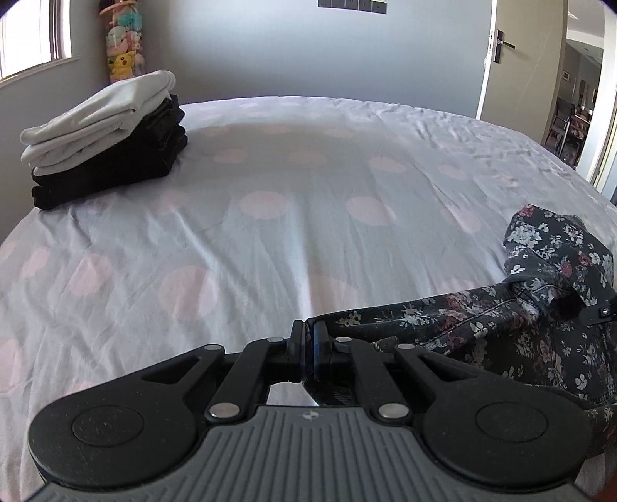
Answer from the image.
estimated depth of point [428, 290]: 297 mm.
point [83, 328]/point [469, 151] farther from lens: Point [469, 151].
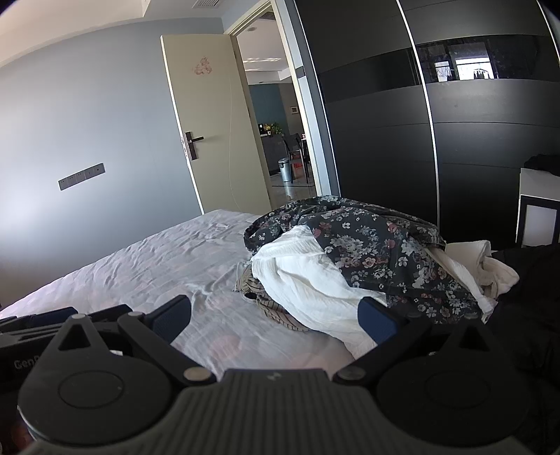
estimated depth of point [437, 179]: 1320 mm.
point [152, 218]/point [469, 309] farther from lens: Point [152, 218].
